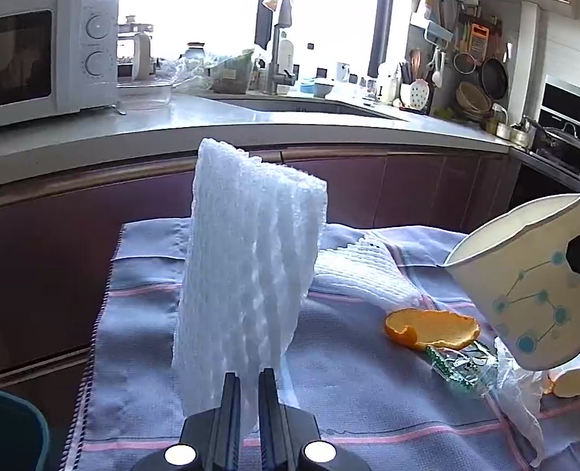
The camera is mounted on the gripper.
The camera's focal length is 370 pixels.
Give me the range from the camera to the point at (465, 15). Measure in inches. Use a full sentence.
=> From the lens, the point at (465, 15) is about 67.8 inches away.
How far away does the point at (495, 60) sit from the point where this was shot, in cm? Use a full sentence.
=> The point at (495, 60) appears at a camera distance of 179.3 centimeters.
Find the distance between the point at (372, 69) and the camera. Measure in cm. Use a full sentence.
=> The estimated depth of the point at (372, 69) from the camera is 172.7 centimeters.
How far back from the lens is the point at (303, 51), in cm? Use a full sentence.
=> The distance between the lens and the point at (303, 51) is 123.1 centimeters.
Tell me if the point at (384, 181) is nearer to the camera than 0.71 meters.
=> No
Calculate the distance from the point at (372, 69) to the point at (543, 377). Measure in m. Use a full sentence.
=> distance from the point at (372, 69) to the point at (543, 377) is roughly 1.800 meters
